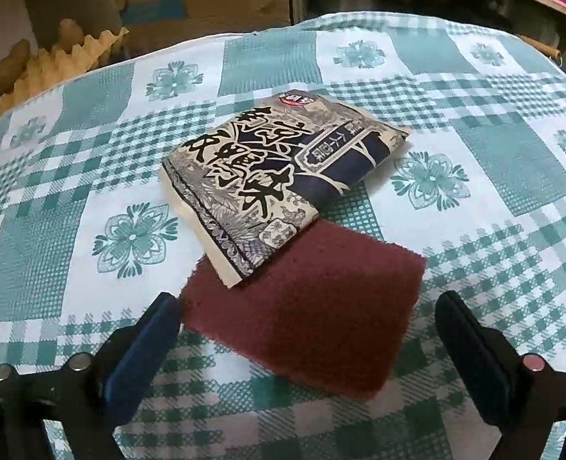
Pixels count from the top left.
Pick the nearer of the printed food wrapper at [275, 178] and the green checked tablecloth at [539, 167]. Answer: The printed food wrapper
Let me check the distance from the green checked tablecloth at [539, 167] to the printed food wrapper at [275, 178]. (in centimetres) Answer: Roughly 18 cm
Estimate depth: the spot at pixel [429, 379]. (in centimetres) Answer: Roughly 10 cm
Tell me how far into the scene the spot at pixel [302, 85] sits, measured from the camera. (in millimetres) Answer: Roughly 218 mm
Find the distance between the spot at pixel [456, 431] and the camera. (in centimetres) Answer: Roughly 9 cm
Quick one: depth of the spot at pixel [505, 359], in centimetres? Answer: Roughly 7 cm
